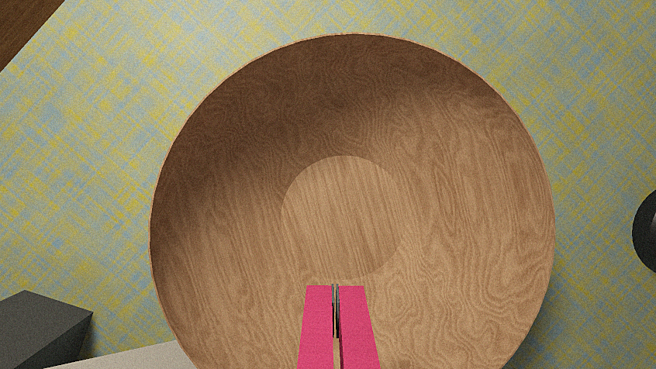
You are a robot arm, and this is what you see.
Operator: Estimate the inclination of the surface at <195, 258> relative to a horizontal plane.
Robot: around 57°
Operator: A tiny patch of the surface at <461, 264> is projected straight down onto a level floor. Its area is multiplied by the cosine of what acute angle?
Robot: around 44°
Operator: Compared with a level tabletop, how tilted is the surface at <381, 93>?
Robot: around 49°
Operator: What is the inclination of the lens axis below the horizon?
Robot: around 85°
